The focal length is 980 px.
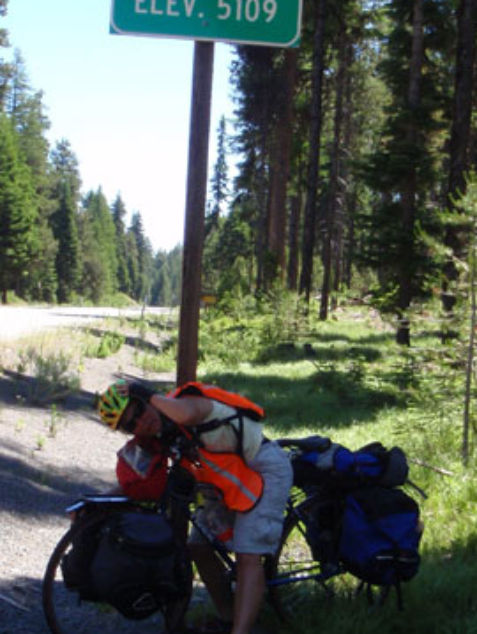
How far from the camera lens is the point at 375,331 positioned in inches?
1332

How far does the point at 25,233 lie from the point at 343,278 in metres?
21.6

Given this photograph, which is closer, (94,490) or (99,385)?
(94,490)

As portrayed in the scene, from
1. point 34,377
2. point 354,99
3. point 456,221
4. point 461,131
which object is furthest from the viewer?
point 354,99

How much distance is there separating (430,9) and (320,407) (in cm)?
1487

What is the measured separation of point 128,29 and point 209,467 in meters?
2.83

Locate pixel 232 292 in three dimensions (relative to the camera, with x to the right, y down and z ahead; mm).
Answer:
(-199, -804, 33584)

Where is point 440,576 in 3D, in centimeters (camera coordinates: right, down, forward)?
(130, 167, 615)

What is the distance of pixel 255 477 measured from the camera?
508 centimetres

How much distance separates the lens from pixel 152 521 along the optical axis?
4.75 metres

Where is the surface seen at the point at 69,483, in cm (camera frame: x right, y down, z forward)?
(-160, 158, 924)

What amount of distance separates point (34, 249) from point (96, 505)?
214 feet

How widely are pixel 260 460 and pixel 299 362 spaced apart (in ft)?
53.7

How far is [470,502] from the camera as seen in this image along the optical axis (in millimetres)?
8147

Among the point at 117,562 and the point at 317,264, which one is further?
the point at 317,264

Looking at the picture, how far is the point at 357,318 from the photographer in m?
42.4

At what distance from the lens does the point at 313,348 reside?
2461cm

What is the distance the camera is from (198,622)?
5.52 m

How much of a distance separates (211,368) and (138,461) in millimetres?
16000

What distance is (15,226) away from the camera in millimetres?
66124

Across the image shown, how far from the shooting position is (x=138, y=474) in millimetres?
5059

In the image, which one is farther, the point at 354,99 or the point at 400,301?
the point at 354,99

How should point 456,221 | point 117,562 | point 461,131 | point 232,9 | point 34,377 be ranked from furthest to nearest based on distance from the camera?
point 461,131, point 34,377, point 456,221, point 232,9, point 117,562
